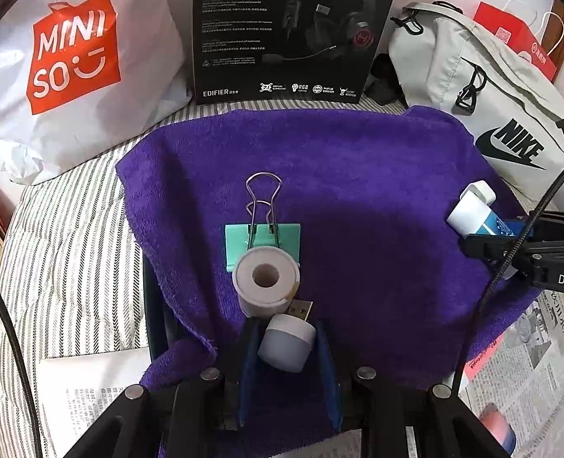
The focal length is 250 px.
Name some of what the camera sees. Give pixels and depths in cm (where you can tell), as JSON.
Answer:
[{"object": "black headset box", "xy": [290, 37]}, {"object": "small white USB light", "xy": [286, 339], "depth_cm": 9.9}, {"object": "striped bedding", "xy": [64, 255]}, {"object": "purple towel", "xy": [352, 173], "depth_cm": 20.3}, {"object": "grey Nike bag", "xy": [484, 112]}, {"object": "white Miniso bag", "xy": [72, 66]}]

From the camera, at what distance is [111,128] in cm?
18.1

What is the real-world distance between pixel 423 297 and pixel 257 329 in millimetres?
110

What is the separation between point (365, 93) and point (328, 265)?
0.31 m

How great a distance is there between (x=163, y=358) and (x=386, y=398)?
0.08m

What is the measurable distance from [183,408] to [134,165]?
149 mm

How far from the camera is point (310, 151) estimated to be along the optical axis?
0.682ft

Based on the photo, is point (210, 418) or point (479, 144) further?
point (479, 144)

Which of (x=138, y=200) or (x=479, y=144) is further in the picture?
(x=479, y=144)

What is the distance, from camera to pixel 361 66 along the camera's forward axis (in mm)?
256

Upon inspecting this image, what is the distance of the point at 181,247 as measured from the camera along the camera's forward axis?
0.408ft

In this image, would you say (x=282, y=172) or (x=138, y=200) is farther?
(x=282, y=172)

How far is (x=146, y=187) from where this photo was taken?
5.21 inches

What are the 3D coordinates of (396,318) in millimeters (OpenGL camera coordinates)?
(68, -52, -132)

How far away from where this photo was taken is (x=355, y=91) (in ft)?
0.94

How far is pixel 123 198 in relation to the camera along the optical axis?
0.17m

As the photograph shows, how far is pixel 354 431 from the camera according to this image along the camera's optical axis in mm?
97

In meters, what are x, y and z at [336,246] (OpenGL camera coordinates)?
(0.035, -0.011, -0.157)
